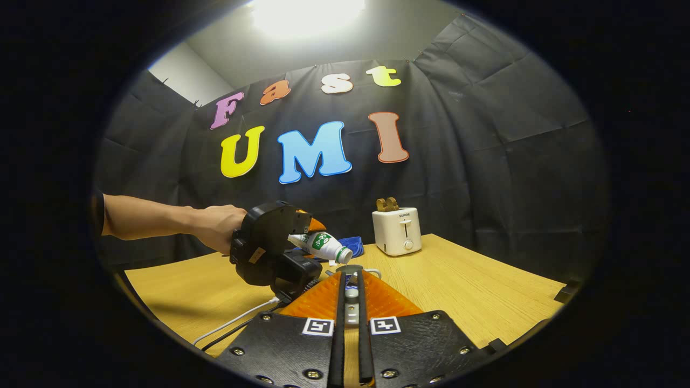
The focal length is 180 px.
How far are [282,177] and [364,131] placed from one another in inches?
18.80

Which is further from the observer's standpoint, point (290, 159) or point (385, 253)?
point (290, 159)

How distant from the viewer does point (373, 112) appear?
32.00 inches

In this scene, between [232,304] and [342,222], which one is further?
[342,222]

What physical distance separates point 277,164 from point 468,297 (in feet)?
2.963

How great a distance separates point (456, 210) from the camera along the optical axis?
0.646 m

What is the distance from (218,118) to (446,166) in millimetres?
1504

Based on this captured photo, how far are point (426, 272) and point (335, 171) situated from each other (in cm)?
60.4

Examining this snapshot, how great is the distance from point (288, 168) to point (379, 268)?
639 millimetres

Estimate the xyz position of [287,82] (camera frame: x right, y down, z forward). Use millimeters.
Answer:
(-431, -973, 937)

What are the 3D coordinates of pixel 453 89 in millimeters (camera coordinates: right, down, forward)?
(572, -650, 583)

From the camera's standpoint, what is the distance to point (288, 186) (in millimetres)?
783

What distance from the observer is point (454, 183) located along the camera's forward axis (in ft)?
2.158

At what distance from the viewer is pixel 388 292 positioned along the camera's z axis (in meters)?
0.102

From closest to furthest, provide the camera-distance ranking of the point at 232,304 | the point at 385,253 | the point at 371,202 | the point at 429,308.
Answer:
the point at 429,308 → the point at 232,304 → the point at 385,253 → the point at 371,202

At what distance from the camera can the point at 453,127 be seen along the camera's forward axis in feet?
2.113

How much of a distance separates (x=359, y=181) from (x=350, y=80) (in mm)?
812

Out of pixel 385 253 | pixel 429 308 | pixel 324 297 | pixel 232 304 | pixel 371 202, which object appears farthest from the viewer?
pixel 371 202

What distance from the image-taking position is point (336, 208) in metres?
0.774

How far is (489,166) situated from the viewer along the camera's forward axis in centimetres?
48.2

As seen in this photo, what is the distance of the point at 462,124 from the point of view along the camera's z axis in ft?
1.929

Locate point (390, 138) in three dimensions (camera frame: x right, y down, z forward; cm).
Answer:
(22.4, -33.7, 78.8)
